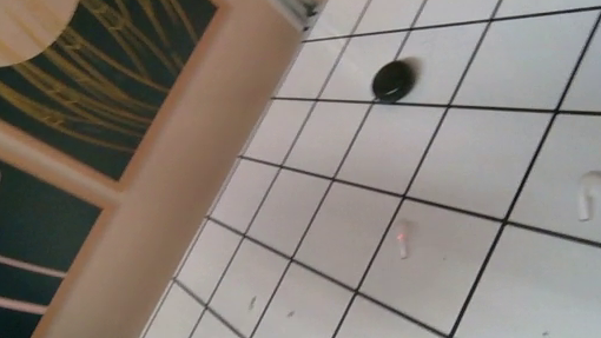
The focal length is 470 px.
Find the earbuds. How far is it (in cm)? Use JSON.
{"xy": [401, 240], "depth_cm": 41.7}
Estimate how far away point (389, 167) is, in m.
0.469
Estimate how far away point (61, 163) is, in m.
0.628
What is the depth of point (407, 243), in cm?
41.5
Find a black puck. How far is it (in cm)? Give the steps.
Location: (397, 79)
Endpoints: (376, 98), (409, 66)
Apparent size = √((409 − 376)² + (98 − 66)²) = 46 px
True size ≈ 4.7 cm
Depth = focal length × true size ÷ apparent size = 470 × 4.7 ÷ 46 = 48.0 cm
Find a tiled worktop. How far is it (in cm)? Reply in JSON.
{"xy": [504, 131], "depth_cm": 39.5}
